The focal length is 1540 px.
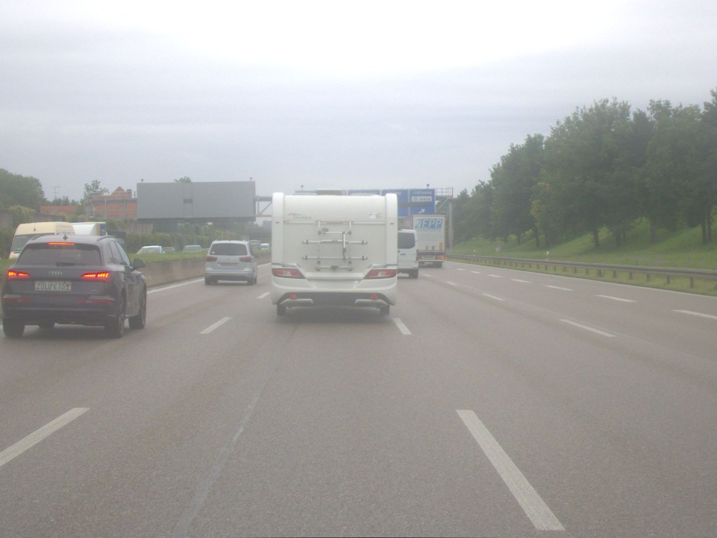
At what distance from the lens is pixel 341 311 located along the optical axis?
31376 millimetres

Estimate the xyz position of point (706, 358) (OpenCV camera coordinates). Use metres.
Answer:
(4.84, 1.24, 21.38)

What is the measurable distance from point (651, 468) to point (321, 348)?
12.3 metres

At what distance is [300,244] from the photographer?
2848cm

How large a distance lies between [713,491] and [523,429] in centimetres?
322

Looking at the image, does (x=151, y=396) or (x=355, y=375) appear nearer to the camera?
(x=151, y=396)

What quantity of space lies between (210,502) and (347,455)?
81.8 inches

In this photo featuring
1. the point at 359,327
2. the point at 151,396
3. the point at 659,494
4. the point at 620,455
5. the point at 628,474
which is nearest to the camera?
the point at 659,494

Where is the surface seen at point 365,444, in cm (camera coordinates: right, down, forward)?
(6, 133, 1168)

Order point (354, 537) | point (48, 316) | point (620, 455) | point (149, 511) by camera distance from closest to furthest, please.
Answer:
point (354, 537), point (149, 511), point (620, 455), point (48, 316)

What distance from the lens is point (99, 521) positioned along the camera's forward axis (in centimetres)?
855

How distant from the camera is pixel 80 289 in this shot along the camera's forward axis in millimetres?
22026

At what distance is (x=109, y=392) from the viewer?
1567cm

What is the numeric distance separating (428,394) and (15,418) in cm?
440

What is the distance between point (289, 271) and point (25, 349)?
7.61m

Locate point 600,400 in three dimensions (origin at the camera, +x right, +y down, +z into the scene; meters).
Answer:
(2.41, 1.30, 15.31)

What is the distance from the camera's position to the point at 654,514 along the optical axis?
8972 millimetres

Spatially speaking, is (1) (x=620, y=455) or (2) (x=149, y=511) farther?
(1) (x=620, y=455)

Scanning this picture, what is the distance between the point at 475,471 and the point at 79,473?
8.68ft

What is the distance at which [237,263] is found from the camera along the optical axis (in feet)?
185

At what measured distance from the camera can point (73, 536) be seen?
8042mm

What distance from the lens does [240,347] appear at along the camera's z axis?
74.8 feet

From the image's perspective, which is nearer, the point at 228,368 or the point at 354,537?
the point at 354,537
